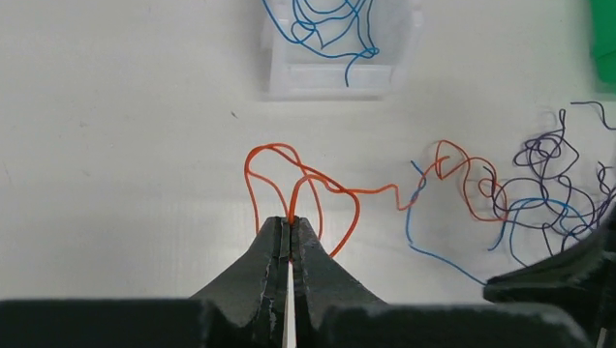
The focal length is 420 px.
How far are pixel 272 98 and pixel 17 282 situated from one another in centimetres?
24.9

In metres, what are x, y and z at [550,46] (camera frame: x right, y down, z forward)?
(0.261, -0.137, 0.457)

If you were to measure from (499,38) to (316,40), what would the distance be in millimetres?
199

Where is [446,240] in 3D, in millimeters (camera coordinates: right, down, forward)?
(129, 62, 397)

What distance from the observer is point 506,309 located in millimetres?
34

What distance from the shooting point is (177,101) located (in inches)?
13.92

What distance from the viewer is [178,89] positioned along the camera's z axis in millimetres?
355

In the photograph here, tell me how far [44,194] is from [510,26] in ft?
1.546

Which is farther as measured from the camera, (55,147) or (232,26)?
(232,26)

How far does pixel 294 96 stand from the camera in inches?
14.30

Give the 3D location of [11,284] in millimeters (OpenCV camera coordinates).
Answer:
(-223, 83, 306)

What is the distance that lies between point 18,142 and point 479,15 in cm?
44.4

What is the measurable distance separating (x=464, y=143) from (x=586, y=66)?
18.4 cm

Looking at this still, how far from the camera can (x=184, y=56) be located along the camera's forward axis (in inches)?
14.17

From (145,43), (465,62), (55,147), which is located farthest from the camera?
(465,62)

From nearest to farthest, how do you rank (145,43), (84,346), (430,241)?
(84,346) → (145,43) → (430,241)

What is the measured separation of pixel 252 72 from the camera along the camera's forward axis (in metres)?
0.373

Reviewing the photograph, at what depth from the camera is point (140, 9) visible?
1.168 feet

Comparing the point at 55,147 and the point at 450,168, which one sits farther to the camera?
the point at 450,168

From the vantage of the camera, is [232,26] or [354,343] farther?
[232,26]

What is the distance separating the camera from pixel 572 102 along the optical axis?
0.454m

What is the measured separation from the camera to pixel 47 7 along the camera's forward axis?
13.29 inches

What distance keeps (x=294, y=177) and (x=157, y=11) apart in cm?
18.7
